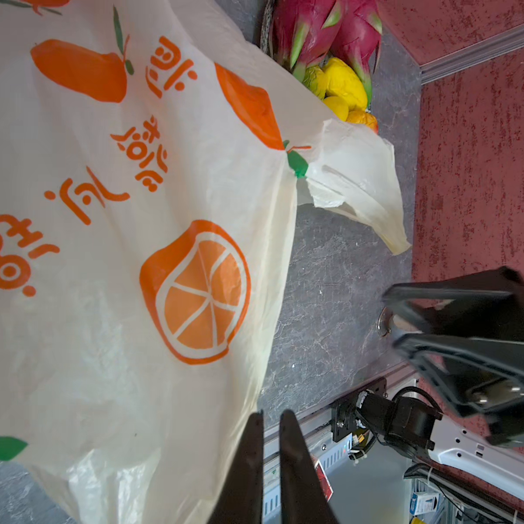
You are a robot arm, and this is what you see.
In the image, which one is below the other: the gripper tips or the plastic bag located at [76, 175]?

The gripper tips

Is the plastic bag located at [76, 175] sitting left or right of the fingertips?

Left

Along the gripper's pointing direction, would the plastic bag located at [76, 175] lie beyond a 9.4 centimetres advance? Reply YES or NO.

NO

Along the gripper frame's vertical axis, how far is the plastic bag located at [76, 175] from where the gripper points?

Up: 6.1 centimetres

